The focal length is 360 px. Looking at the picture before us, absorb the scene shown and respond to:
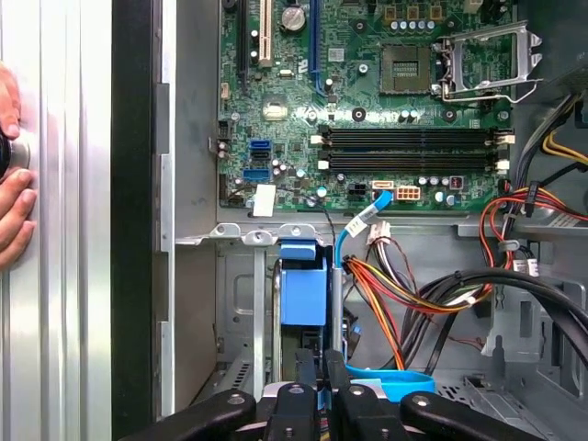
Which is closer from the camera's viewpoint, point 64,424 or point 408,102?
point 408,102

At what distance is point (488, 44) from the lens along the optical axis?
29.6 centimetres

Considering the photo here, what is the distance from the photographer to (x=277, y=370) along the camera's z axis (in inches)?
6.97

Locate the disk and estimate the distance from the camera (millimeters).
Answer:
(303,293), 171 millimeters

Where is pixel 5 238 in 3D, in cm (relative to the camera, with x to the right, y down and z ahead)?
(-26.3, 1.2, 32.8)

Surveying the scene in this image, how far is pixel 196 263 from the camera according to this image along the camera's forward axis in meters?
0.271

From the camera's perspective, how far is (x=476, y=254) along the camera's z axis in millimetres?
311

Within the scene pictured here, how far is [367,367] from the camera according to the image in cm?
32.2

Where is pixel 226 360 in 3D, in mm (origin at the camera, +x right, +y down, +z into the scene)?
(-61, 122, 327)

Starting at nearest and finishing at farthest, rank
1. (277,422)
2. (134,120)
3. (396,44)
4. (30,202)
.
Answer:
(277,422) < (134,120) < (396,44) < (30,202)

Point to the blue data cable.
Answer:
(354, 230)

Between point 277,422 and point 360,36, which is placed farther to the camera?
point 360,36

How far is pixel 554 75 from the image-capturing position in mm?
256

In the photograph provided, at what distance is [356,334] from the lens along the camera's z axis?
30.4 cm

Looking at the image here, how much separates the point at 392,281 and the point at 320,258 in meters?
0.094

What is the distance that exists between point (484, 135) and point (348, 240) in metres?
0.139

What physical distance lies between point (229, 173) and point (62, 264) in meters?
0.188

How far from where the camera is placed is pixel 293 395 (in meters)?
0.111

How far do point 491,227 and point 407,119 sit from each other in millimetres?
110
